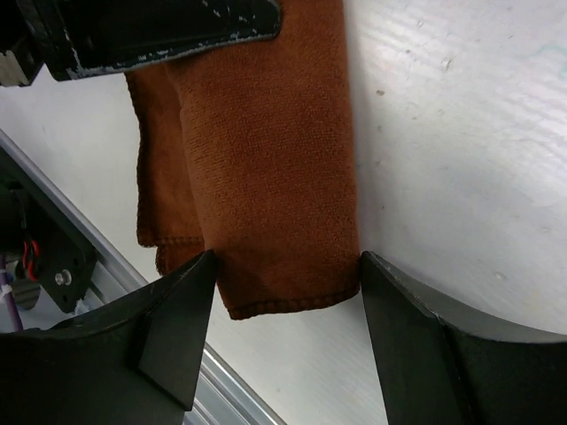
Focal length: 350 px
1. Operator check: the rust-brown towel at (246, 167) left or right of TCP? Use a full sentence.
Relative to the gripper, the rust-brown towel at (246, 167) is on the left.
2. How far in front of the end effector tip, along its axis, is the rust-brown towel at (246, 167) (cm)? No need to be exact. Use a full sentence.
The approach-axis offset between the TCP and the rust-brown towel at (246, 167) is 3 centimeters.
